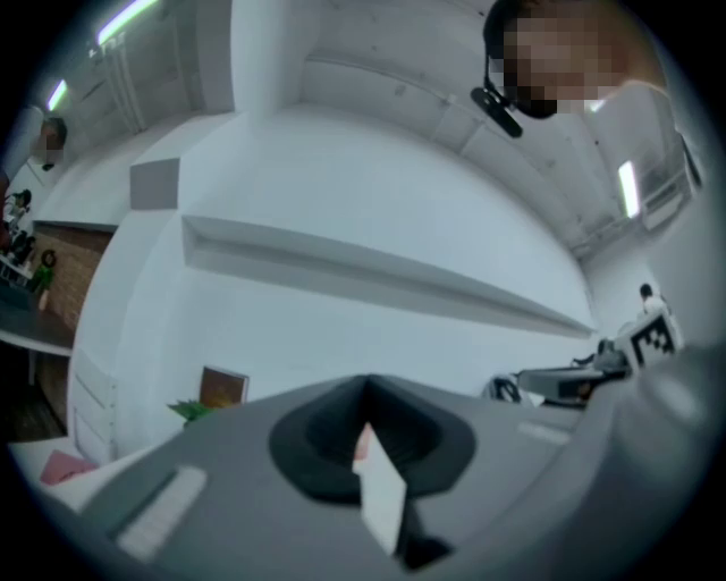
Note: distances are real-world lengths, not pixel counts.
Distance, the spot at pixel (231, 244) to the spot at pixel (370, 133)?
about 120.7 centimeters
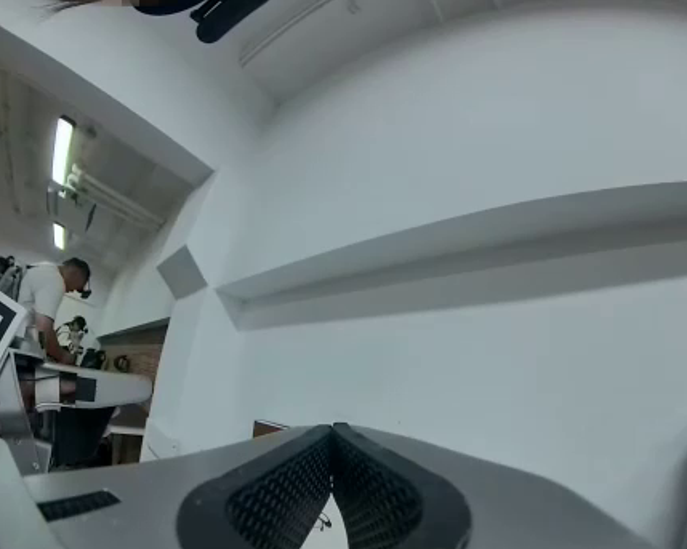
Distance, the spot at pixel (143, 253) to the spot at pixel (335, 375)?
about 342.6 centimeters
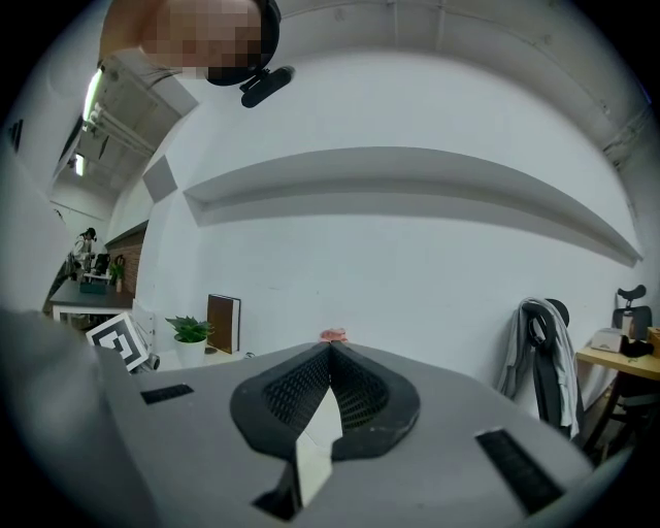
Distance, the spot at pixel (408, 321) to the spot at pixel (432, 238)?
about 27.8 centimeters
